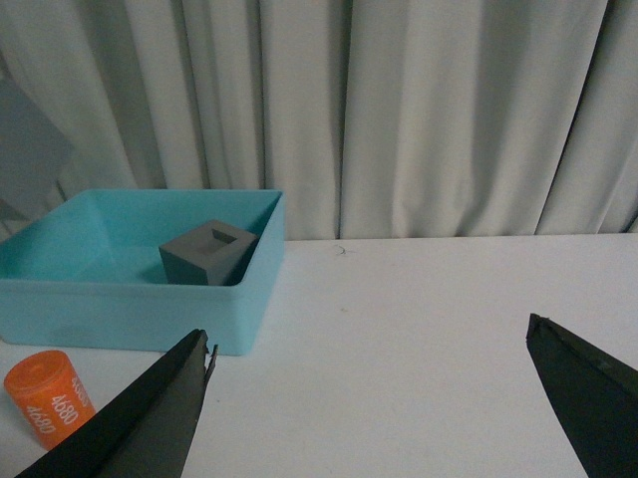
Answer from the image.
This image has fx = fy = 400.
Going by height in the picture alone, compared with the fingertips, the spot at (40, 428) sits lower.
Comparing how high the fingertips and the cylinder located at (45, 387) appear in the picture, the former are higher.
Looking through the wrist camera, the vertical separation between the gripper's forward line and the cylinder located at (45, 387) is 19.1 centimetres down.
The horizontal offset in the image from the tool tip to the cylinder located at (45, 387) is 23.1 centimetres left.
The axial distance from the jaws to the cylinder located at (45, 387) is 14.0 centimetres.
